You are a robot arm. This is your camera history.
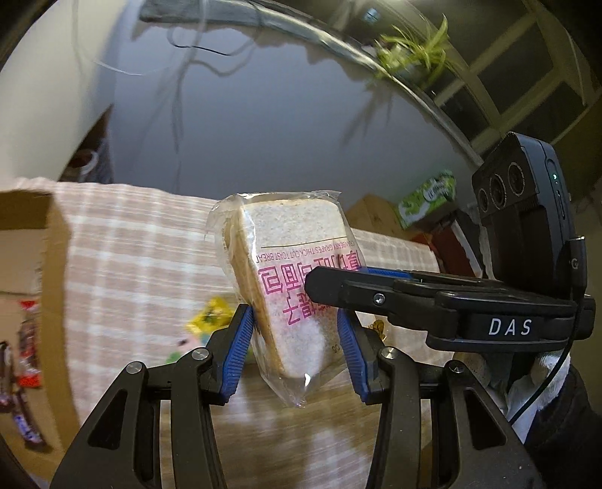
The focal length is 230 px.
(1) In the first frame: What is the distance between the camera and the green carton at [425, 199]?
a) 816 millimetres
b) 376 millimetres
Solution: a
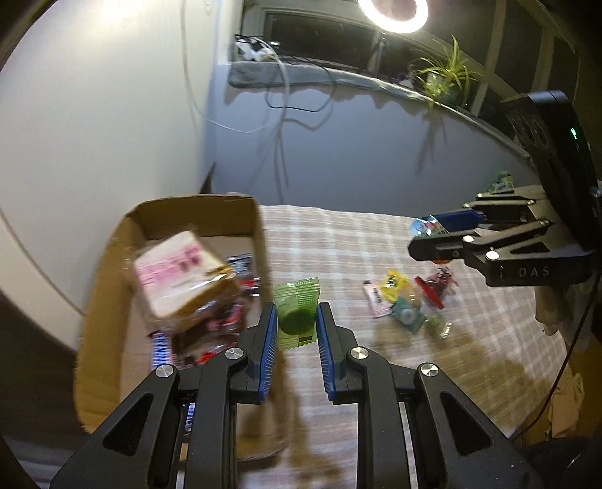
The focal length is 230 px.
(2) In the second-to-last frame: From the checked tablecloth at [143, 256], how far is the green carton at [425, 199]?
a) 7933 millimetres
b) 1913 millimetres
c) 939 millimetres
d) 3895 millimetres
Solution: c
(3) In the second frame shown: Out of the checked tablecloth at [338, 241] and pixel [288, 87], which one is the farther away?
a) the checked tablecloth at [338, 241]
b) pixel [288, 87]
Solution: b
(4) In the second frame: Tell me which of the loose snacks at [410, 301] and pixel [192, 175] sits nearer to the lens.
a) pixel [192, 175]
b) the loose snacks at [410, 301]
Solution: b
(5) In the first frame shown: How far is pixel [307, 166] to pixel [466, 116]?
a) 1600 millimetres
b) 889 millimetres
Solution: a
